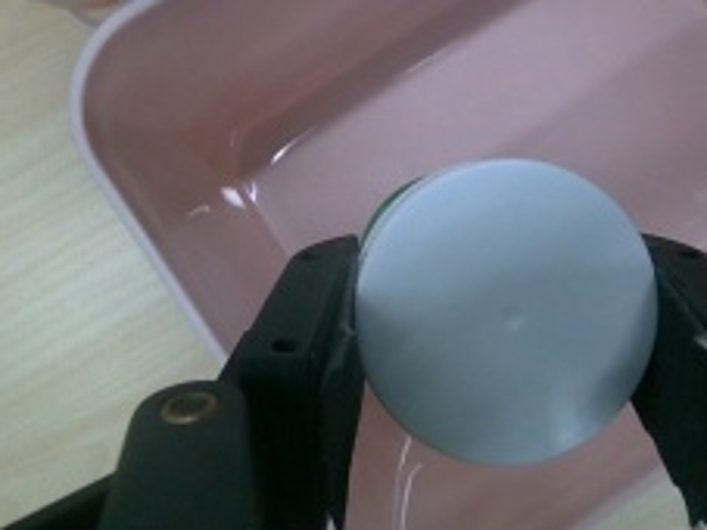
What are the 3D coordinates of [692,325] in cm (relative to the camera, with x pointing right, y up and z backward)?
(3.9, -0.7, -7.4)

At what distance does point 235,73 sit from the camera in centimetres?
25.6

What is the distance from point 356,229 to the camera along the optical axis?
281mm

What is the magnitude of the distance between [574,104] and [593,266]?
0.698 feet

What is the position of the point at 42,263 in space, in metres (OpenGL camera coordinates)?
(-0.124, 0.001, -0.287)

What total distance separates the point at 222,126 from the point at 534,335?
0.732ft

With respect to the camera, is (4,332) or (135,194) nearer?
(135,194)

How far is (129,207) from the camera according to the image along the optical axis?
6.23 inches

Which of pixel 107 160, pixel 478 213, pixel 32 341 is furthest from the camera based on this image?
pixel 32 341

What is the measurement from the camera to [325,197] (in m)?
0.28

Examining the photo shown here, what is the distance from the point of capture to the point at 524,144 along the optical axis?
0.900 feet

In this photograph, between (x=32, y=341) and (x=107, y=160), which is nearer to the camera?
(x=107, y=160)

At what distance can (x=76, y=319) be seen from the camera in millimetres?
288

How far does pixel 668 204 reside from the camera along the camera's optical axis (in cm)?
27.2

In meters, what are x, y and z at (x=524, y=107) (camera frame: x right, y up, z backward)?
(0.071, 0.065, -0.273)

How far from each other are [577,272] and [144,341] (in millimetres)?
236

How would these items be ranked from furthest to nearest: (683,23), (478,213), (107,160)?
1. (683,23)
2. (107,160)
3. (478,213)

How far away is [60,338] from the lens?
28.9cm

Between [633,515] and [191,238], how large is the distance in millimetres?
221

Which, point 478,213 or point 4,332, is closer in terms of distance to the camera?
point 478,213

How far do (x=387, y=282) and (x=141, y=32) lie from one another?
11.2 cm

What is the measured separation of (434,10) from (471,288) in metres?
0.22

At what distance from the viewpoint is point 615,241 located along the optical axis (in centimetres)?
8.0
